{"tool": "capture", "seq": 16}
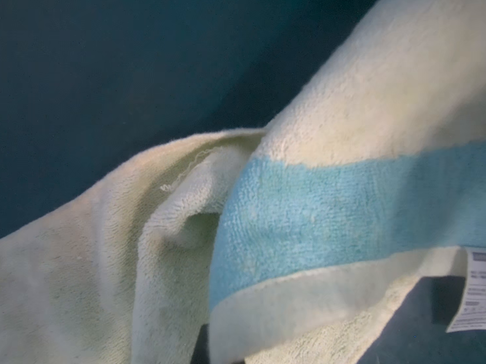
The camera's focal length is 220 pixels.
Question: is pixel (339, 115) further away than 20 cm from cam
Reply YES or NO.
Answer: NO

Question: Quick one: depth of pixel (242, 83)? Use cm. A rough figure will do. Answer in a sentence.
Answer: Pixel (242, 83) sits about 13 cm away.

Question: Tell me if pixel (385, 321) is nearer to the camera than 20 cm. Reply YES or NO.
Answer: YES

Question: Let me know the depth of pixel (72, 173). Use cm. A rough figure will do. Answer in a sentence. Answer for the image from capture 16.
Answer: It's 12 cm away.

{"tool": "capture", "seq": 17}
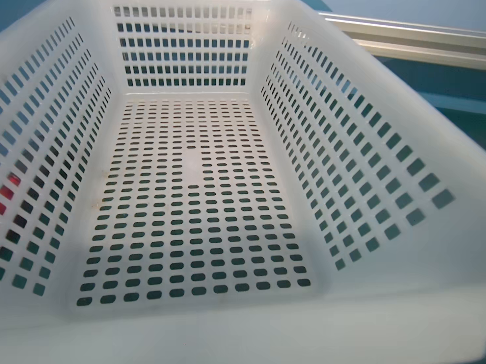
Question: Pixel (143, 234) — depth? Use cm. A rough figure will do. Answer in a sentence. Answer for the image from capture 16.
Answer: That's 11 cm.

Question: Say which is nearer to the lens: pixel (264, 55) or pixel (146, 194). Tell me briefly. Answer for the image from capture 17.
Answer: Closer: pixel (146, 194)

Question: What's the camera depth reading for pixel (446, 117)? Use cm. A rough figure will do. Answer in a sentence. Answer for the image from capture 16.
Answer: I'd estimate 11 cm.

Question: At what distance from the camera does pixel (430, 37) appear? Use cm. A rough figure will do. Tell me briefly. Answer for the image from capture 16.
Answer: Approximately 10 cm.

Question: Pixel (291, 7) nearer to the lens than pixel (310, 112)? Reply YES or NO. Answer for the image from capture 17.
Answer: NO

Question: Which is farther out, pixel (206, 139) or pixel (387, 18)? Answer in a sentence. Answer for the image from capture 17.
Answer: That's pixel (387, 18).

